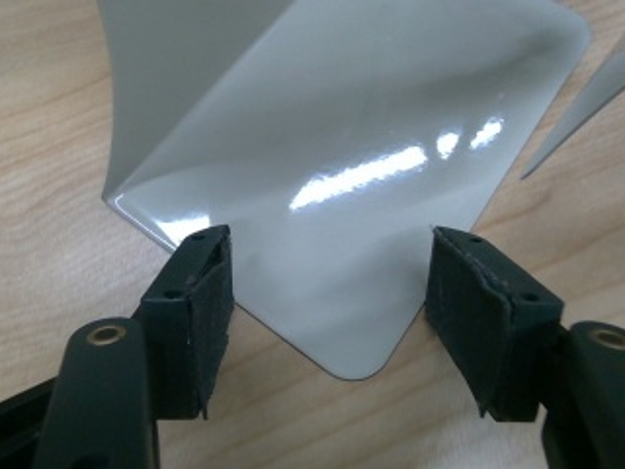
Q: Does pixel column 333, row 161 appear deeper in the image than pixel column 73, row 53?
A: nope
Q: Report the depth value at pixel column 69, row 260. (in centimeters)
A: 10.9 centimeters
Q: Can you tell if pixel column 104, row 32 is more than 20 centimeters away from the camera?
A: nope
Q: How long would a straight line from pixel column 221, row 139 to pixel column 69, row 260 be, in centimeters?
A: 5.3 centimeters
